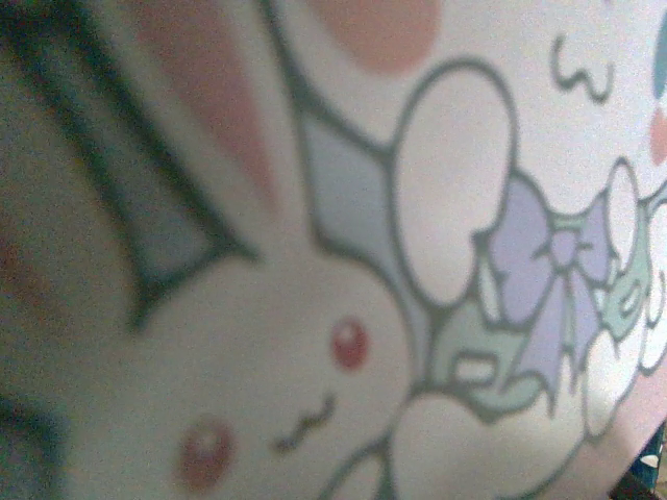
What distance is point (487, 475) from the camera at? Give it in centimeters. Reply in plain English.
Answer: Approximately 5.9 cm.
